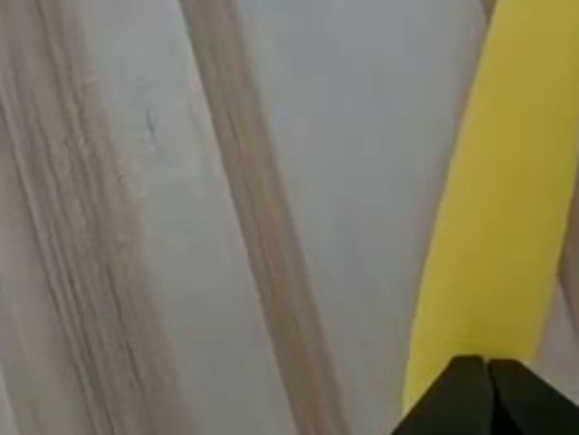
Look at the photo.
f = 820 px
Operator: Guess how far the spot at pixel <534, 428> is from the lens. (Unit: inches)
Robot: roughly 3.1 inches
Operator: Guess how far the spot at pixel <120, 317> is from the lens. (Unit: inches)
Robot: roughly 5.1 inches
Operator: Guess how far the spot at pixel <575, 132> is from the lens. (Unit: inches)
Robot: roughly 4.4 inches
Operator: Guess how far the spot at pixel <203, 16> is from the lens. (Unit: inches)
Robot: roughly 4.9 inches
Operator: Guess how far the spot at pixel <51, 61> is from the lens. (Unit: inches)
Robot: roughly 5.2 inches
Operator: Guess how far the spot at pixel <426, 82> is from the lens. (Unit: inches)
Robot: roughly 4.6 inches
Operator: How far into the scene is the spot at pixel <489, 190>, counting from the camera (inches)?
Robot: roughly 4.4 inches
